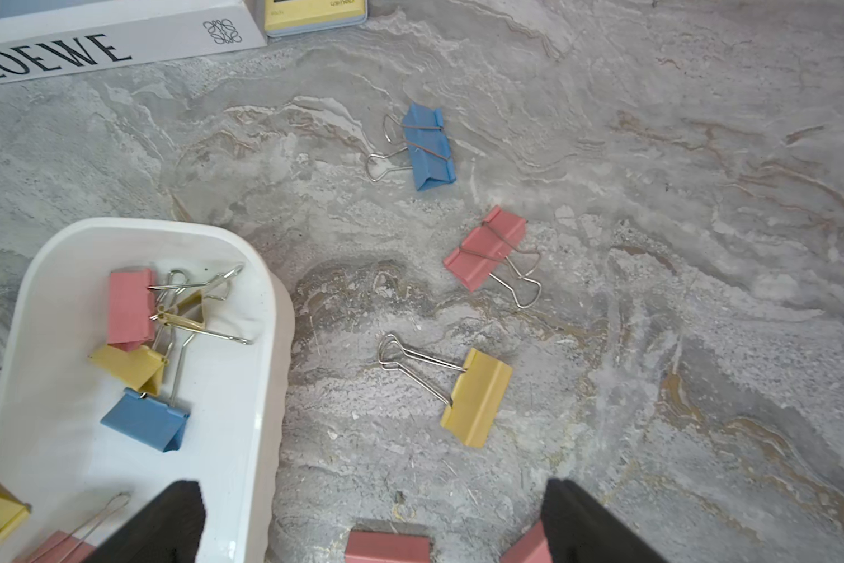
Picture the camera frozen in place: which way must the blue clip at (141, 417) move to reach the horizontal centre of the image?
Answer:
right
Within the camera frame, is the pink clip at (130, 326) situated up or down from the blue clip at (141, 417)?
Answer:
up
From the pink clip at (130, 326), is the gripper toward the right or left edge of the image?
Answer:
right
Does the yellow clip at (137, 366) show up to the left of the hand in the frame?
Answer:
Yes
In image terms, is the needed movement of the shallow white plastic tray at (59, 459) to the left or to the right to align it with the gripper?
Answer:
right
Hey, if I nudge the gripper 300 mm forward, are the fingertips going to end up past the yellow clip at (137, 366)?
Answer:
Yes
Which way does the pink clip at (130, 326) have to go in the picture to reach the shallow white plastic tray at (59, 459)? Up or down?
Answer:
down
quick one: in the image, would the yellow clip at (137, 366) go down or up to get to the shallow white plastic tray at (59, 459)?
Answer:
down
